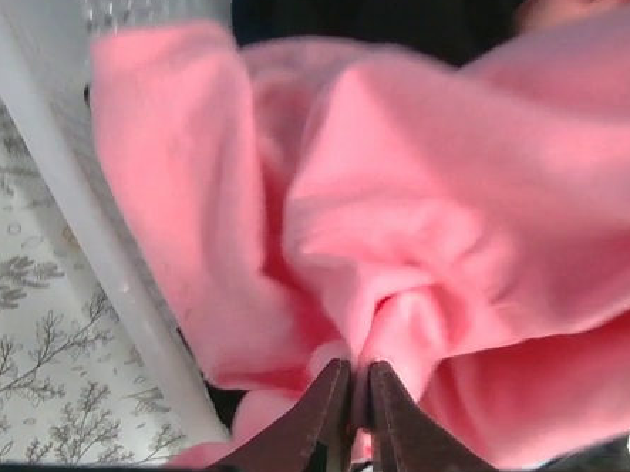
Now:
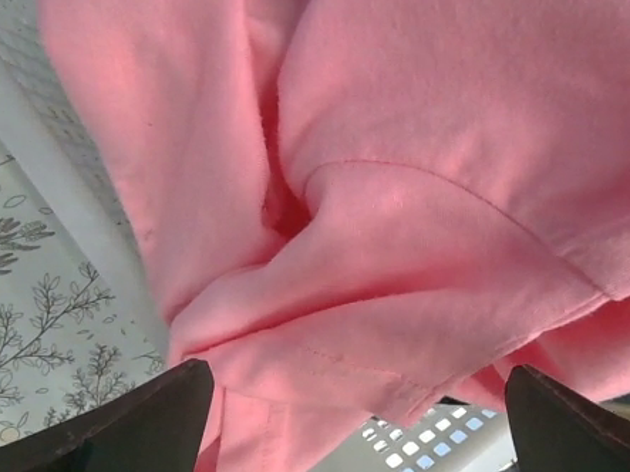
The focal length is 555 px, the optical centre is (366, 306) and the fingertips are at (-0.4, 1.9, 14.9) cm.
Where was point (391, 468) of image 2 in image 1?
out of view
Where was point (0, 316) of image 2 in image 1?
[1, 346]
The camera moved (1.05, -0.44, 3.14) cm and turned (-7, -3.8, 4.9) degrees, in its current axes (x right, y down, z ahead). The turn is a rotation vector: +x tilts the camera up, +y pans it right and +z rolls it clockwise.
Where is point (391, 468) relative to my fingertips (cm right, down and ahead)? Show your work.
In image 1: out of view, so can't triangulate
Estimated depth ~ 26.6 cm
Right of the camera = (x - centre x) * depth / focal length = (391 - 366) * 26.6 / 555 = 1.2 cm
Down from the camera = (y - centre y) * depth / focal length = (468 - 306) * 26.6 / 555 = 7.8 cm
From the fingertips = (right, down, depth) - fingertips = (1.2, 7.8, 26.6) - (-0.4, 1.9, 14.9) = (1.6, 5.9, 11.7) cm
Between the fingers? no
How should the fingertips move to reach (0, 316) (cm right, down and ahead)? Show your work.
In image 1: (1, 346)
Lens distortion: small
With the camera's turn undone = (1, 346) rotated by (7, 3.8, -4.9) degrees = (55, 306)
Disparity in x = 55 - 0 = 55 px
Pixels from centre = 55 - 366 = -311 px
Depth = (focal length * move right - pixels from centre * move ahead) / disparity = (555 * 1.05 - (-311) * 3.14) / 55 = (582.75 - (-976.54)) / 55 = 1559.29 / 55 = 28.4 cm
Right of the camera ~ -19.0 cm
Down from the camera ~ 0.5 cm
From the fingertips = (right, down, depth) - fingertips = (-19.0, 0.5, 28.4) - (-0.4, 1.9, 14.9) = (-18.6, -1.4, 13.5) cm
Between the fingers? no
